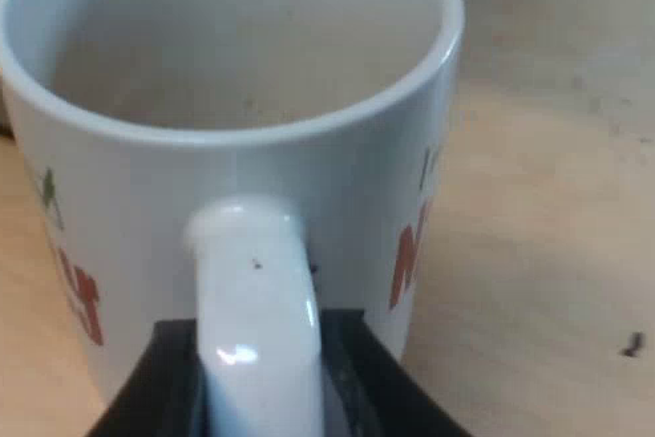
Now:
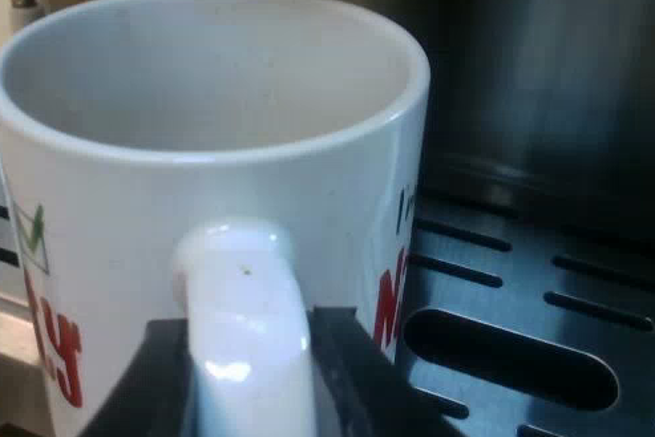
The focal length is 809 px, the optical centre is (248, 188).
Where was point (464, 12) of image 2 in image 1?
out of view
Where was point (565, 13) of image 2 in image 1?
out of view
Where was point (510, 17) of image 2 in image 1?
out of view
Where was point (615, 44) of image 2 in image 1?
out of view
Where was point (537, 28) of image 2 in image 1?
out of view
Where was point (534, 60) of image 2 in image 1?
out of view
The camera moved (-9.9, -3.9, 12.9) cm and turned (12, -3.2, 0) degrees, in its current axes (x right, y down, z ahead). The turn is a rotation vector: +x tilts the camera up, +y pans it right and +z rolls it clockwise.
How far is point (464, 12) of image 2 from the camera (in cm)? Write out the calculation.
Match in image 1: out of view, so can't triangulate
Depth ≈ 24.0 cm
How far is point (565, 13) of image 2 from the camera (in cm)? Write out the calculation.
Match in image 1: out of view, so can't triangulate
Depth ≈ 23.0 cm
